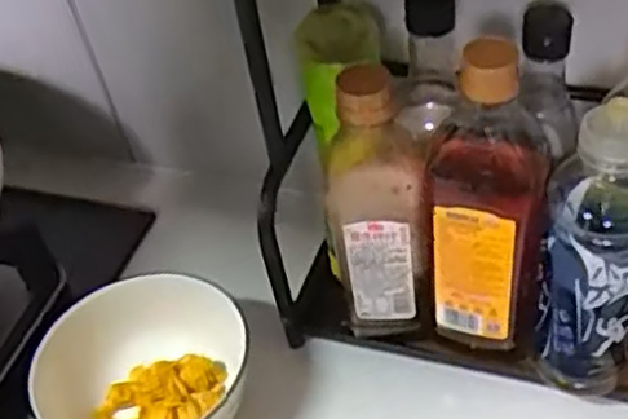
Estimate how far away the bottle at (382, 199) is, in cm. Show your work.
Endpoints: (372, 63), (378, 336)
Actual span ≈ 18.5 cm
Span in pixels = √((378 − 372)² + (336 − 63)²) = 273 px
Focal length ≈ 860 px
Distance from the camera = focal length × actual span / span in pixels = 860 × 18.5 / 273 = 58.3 cm
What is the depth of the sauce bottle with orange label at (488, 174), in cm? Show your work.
Endpoints: (504, 39), (467, 346)
Actual span ≈ 20.2 cm
Span in pixels = √((504 − 467)² + (346 − 39)²) = 309 px
Distance from the camera = focal length × actual span / span in pixels = 860 × 20.2 / 309 = 56.2 cm
